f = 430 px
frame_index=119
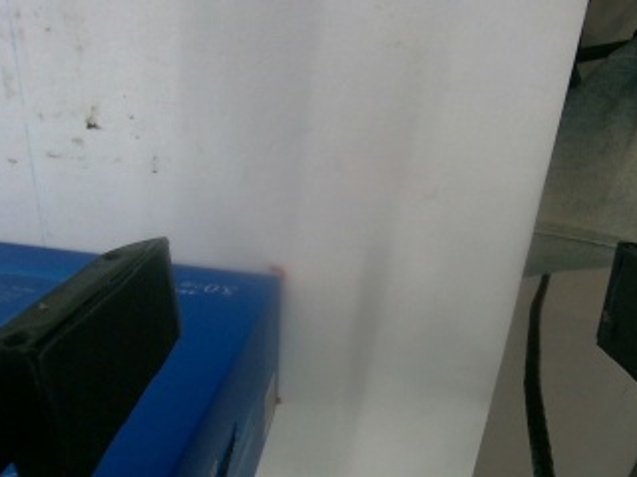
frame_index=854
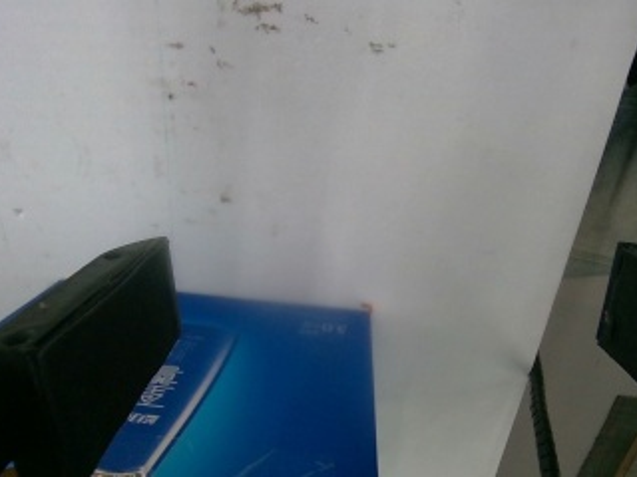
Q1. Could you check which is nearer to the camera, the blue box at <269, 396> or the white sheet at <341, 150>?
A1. The blue box

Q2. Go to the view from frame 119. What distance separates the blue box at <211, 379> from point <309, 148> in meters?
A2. Approx. 0.130 m

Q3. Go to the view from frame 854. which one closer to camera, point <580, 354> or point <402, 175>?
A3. Point <402, 175>

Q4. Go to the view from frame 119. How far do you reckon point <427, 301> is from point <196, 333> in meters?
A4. Approx. 0.134 m

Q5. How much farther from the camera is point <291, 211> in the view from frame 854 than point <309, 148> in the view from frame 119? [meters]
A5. 0.075 m

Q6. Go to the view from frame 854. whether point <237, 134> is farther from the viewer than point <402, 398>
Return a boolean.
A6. False

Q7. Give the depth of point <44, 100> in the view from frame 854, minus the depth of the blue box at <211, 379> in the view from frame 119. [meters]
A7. 0.120 m

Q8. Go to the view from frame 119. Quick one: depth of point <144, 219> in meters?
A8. Approx. 0.267 m

